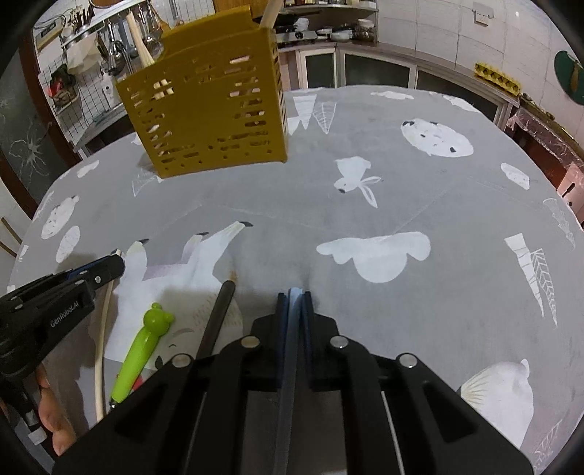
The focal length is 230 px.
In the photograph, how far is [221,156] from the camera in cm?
20.7

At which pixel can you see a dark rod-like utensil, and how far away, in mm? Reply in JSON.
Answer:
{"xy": [217, 314], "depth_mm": 127}

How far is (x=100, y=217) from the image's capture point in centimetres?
20.2

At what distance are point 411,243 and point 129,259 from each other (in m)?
0.231

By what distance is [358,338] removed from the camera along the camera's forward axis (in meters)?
0.113

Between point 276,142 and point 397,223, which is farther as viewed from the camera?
point 276,142

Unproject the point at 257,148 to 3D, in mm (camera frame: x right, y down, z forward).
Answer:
(-34, -87, 202)

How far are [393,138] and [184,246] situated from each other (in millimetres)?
241

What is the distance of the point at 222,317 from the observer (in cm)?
12.6

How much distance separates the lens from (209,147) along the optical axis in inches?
7.83

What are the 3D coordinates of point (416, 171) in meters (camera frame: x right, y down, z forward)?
(0.118, -0.066, 0.186)

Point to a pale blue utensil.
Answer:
(288,362)

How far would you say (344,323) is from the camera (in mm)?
119

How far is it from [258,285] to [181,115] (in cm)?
16.7

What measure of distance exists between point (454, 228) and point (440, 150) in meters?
0.119

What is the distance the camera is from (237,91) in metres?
0.154

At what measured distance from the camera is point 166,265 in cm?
15.4

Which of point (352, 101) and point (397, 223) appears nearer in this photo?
point (397, 223)
